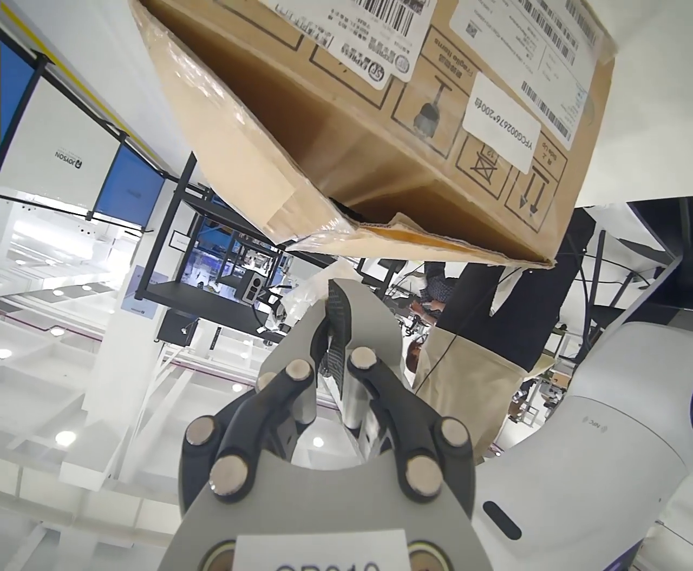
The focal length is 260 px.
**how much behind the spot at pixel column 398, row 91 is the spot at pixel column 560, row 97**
30 mm.

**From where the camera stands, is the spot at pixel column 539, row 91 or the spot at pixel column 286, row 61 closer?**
The spot at pixel column 286, row 61.

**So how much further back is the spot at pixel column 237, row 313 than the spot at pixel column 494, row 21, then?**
827 mm.

